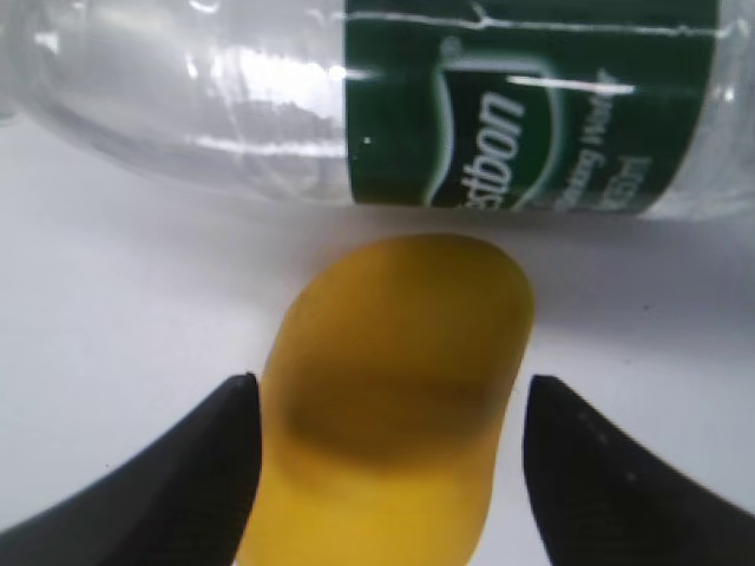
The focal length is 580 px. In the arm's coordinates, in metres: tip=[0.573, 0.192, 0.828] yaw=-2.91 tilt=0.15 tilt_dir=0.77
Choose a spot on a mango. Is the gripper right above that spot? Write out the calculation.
Mango: at (401, 355)
Where the gripper would land: (396, 371)
Error right in the image ~ 0.001 m
Error up in the image ~ 0.003 m
Image right, in the arm's axes = (cos(yaw), sin(yaw)) = (cos(-2.91), sin(-2.91)) = (-0.973, -0.230)
Image up, in the arm's axes = (-sin(yaw), cos(yaw)) = (0.230, -0.973)
Move = error right * image right + error up * image up = 0.001 * (-0.973, -0.230) + 0.003 * (0.230, -0.973) = (0.000, -0.003) m
Target = tip + move = (0.573, 0.192) + (0.000, -0.003) = (0.573, 0.189) m
Length of the move = sqrt(0.000**2 + (-0.003)**2) = 0.003 m
Lined up (within 0.02 m)? 0.003 < 0.02, so yes
